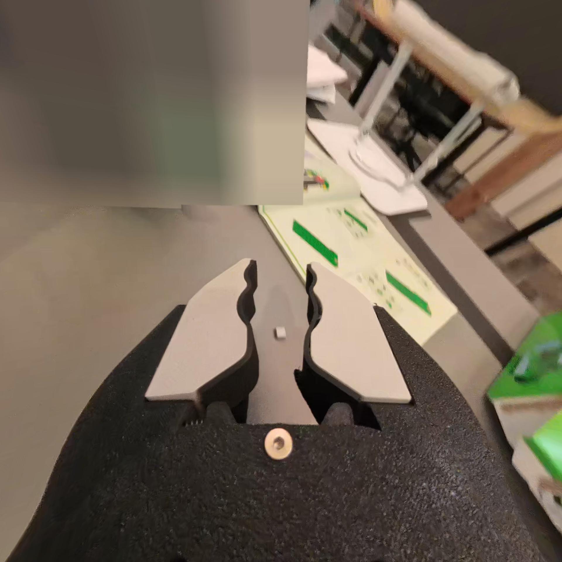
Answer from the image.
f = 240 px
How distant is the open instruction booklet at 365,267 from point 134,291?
22.3cm
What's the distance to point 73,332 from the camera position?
13.8cm
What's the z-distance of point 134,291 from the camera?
16.3cm
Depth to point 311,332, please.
8.1cm
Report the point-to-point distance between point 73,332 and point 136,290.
4.1cm
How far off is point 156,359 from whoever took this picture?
7.1cm
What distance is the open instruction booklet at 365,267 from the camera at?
26.7cm
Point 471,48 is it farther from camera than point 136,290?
Yes
